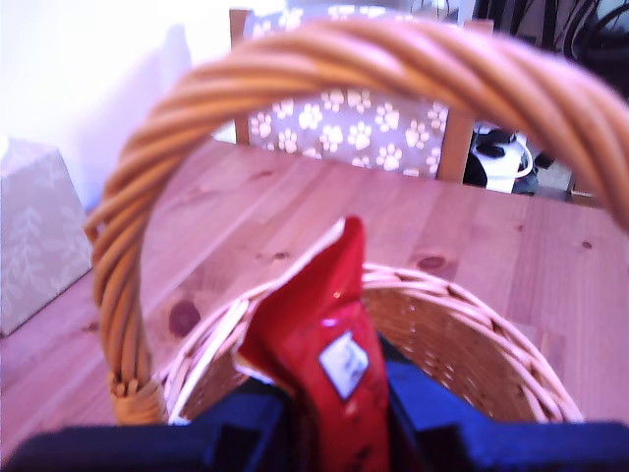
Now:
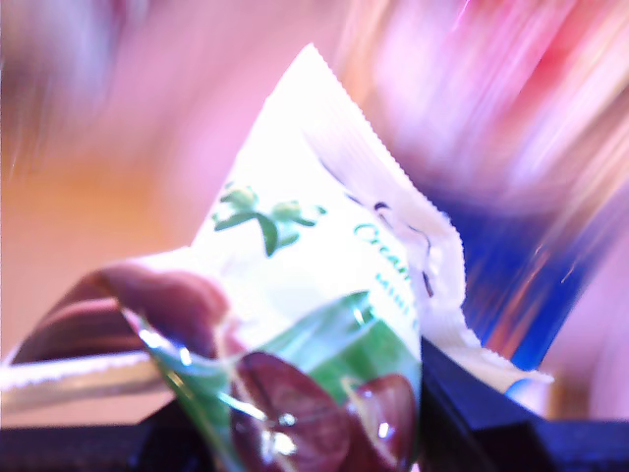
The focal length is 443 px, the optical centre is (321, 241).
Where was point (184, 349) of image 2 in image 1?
moved
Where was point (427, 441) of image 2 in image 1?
on the gripper
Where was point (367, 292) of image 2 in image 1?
moved
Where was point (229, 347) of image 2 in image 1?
moved
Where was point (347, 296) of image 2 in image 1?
moved
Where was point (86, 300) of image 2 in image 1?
moved
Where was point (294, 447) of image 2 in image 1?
moved
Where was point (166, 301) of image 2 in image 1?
moved
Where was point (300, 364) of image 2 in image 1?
moved
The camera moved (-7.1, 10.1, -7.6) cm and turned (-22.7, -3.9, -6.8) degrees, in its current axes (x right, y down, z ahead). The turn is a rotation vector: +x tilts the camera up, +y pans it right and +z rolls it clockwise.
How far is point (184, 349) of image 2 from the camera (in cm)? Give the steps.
In image 1: it moved, so can't triangulate
Depth ≈ 7.8 cm
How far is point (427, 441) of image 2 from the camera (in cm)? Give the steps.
In image 1: it moves with the camera, so can't triangulate
Depth ≈ 9.6 cm
